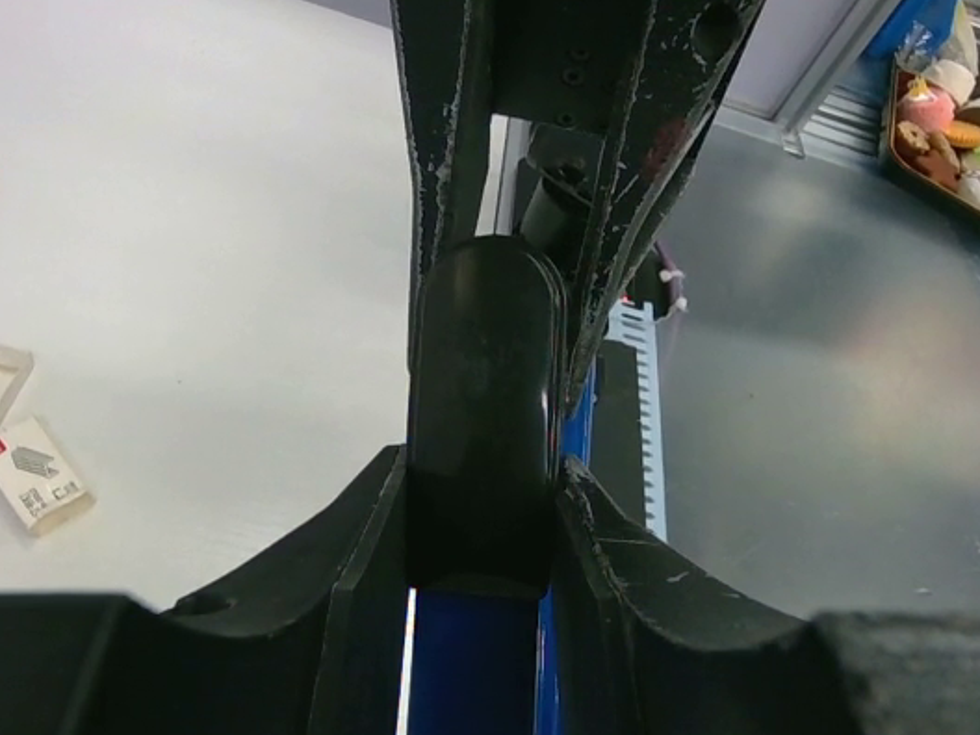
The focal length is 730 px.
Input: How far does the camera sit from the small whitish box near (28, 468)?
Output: roughly 34.5 centimeters
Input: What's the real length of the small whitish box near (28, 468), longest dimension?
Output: roughly 5.4 centimeters
